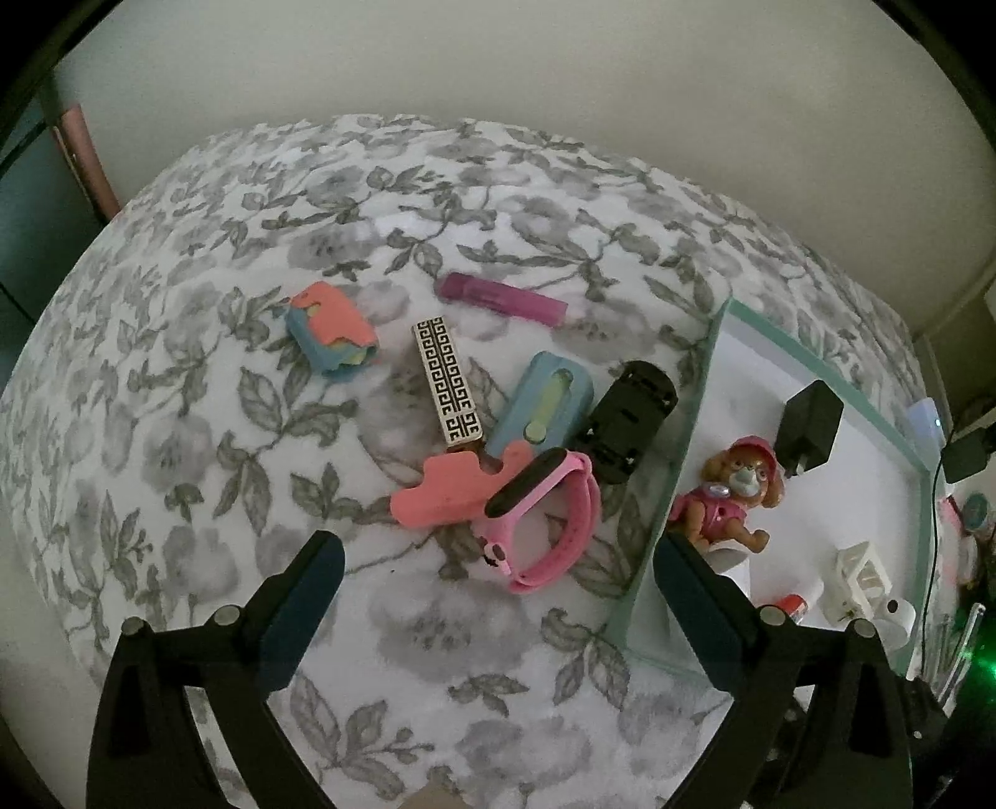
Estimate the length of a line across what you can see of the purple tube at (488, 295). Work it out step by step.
True size ≈ 8.5 cm
Opposite edges: (437, 282), (565, 316)
Size in pixels = √((565 − 437)² + (316 − 282)²) = 132 px
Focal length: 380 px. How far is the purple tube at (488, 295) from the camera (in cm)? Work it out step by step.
Distance from the camera = focal length × true size ÷ size in pixels = 380 × 8.5 ÷ 132 = 24.5 cm
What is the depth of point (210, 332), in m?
0.222
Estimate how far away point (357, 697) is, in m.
0.145
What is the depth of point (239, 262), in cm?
24.4
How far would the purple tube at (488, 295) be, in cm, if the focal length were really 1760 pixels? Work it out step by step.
Distance from the camera = focal length × true size ÷ size in pixels = 1760 × 8.5 ÷ 132 = 113.3 cm
